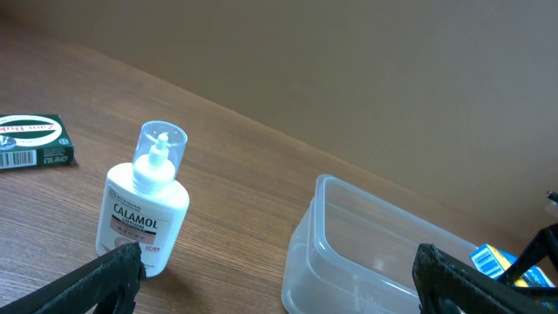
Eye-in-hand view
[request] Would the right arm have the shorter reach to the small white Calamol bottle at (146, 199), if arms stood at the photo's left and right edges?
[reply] no
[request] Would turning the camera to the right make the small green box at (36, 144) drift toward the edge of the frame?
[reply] yes
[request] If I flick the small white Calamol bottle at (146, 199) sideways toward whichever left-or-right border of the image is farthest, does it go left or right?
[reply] right
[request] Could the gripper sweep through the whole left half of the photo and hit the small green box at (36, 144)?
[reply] yes
